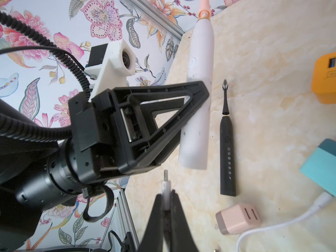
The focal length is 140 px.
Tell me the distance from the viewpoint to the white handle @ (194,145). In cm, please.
10.9 cm.

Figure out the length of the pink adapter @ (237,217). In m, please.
0.058 m.

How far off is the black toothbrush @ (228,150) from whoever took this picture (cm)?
25.1 cm.

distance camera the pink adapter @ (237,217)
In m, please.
0.190 m.

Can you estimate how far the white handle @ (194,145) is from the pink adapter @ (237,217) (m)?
0.149 m.

